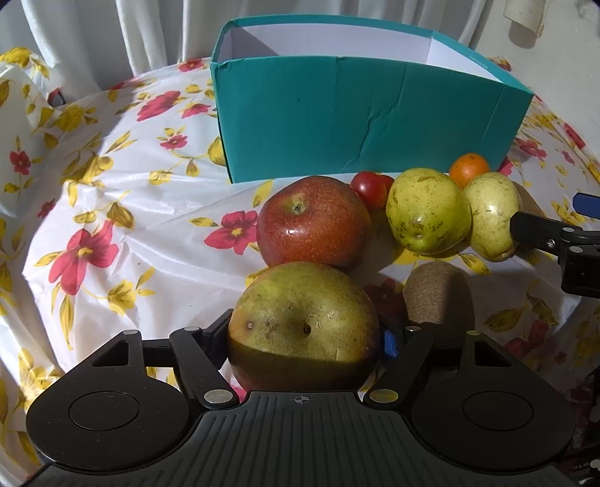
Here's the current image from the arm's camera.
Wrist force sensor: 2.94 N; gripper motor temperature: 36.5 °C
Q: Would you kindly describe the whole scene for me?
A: Several round and oval fruits in red, green, yellow, orange and brown sit on a cloth in front of an open teal box. A black gripper reaches in from the bottom of the view, and another black device is partly visible at the right edge. Pale curtain-like fabric hangs in the background.
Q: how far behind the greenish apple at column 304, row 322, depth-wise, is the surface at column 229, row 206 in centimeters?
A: Something like 11.1 cm.
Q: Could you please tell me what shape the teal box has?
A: The teal box is rectangular with an open top.
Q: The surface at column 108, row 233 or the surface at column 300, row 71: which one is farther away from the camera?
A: Farther: the surface at column 108, row 233
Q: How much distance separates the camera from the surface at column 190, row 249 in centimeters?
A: It's 18.7 cm away.
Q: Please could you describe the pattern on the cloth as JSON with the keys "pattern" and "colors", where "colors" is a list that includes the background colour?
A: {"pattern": "floral", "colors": ["white", "red", "yellow"]}
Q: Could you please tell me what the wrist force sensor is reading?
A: It reads 2.94 N.
